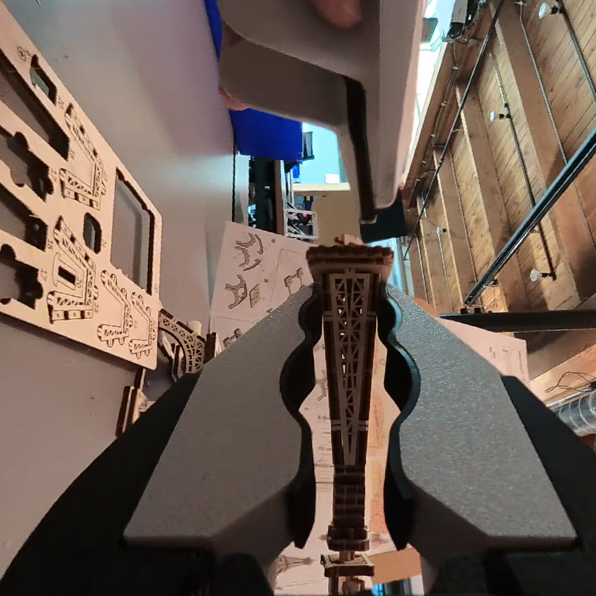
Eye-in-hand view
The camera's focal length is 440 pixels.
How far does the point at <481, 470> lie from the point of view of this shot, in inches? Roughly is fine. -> Looking through the camera, the point at <481, 470> is about 3 inches away.
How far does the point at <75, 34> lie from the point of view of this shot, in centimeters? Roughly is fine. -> The range from the camera to the point at <75, 34> is 20 centimeters.
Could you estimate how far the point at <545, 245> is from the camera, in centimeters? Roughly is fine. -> The estimated depth of the point at <545, 245> from the camera is 443 centimeters.
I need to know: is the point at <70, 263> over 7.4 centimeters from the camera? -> yes
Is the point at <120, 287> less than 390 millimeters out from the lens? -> yes
